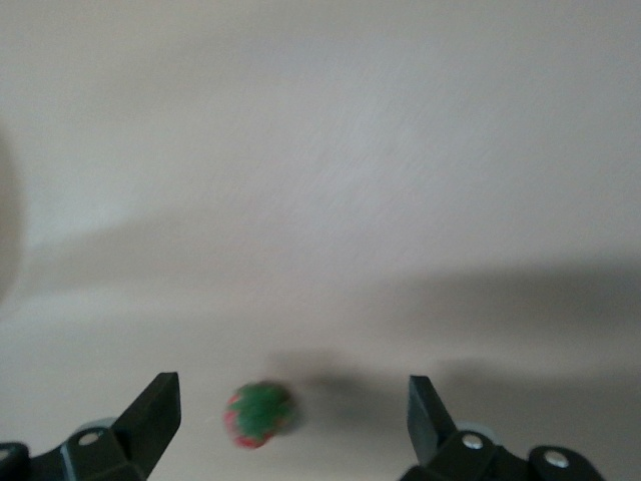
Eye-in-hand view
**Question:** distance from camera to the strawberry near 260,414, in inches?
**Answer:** 8.0

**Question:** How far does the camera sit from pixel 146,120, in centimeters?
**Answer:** 23.7

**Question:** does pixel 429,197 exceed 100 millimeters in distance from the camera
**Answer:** yes

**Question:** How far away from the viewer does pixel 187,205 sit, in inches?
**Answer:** 9.0

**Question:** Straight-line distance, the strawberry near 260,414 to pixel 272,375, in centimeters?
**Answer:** 2.2

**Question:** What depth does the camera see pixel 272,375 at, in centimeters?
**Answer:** 21.7

